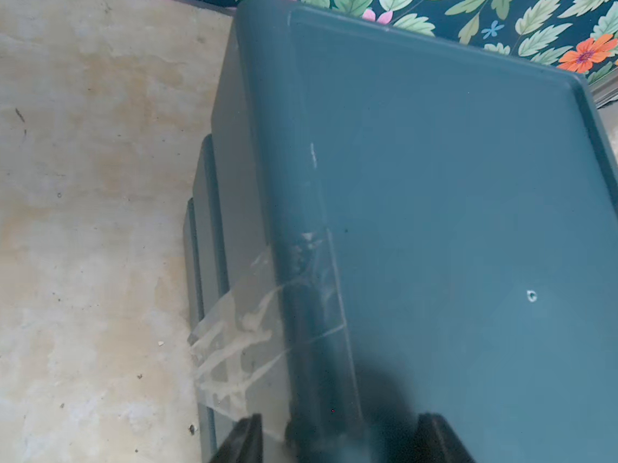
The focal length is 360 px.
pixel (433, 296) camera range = 0.11 m.
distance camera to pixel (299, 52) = 0.12 m.
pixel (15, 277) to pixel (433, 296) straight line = 0.28 m.
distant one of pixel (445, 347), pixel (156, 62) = Pixel (156, 62).
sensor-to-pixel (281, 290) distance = 0.09 m.
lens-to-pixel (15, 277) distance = 0.26 m.
